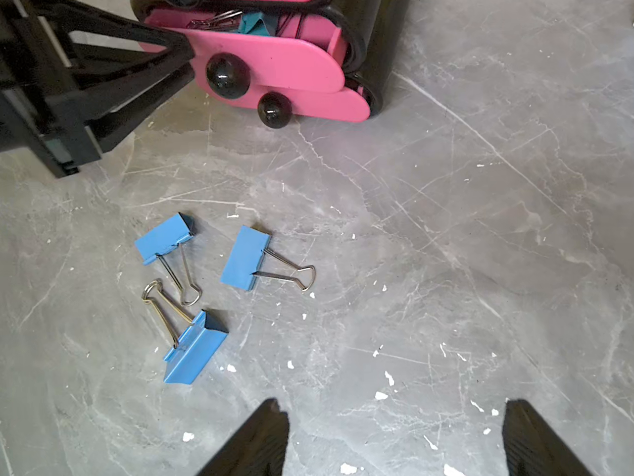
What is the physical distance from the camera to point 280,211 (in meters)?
0.338

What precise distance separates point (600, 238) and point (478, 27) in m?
0.226

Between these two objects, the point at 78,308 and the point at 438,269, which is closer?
the point at 438,269

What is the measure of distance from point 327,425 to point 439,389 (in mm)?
93

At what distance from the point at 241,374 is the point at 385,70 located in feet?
0.916

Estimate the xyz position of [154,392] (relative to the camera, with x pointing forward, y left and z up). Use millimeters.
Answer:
(339, 138, -127)

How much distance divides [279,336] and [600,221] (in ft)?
0.927

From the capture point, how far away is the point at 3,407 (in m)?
0.397

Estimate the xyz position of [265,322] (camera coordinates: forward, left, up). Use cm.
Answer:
(31.5, 4.1, -7.0)

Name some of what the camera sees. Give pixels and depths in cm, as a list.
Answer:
- bottom drawer (316,106): 31.8 cm

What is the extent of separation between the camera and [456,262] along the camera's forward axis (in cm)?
26.3

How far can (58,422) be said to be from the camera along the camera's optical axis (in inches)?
14.53

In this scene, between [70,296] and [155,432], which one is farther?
[70,296]

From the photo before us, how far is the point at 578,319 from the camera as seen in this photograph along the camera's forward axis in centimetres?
21.8

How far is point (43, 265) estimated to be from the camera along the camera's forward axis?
42.9 cm

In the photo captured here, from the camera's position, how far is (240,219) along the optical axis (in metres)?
0.352

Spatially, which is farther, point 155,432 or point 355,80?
point 155,432

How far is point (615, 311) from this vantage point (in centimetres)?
21.0
